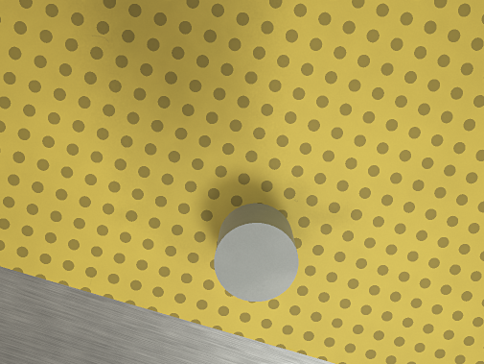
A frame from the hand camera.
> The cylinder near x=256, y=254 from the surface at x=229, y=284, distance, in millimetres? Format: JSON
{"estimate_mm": 23}
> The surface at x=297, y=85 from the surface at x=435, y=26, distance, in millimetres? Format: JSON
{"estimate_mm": 83}
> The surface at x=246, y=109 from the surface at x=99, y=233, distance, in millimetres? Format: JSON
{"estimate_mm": 118}
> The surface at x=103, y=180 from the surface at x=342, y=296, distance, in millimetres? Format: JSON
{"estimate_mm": 165}
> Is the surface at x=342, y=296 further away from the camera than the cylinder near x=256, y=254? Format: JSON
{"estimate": true}
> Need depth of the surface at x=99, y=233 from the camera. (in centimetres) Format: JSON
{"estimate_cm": 27.3}
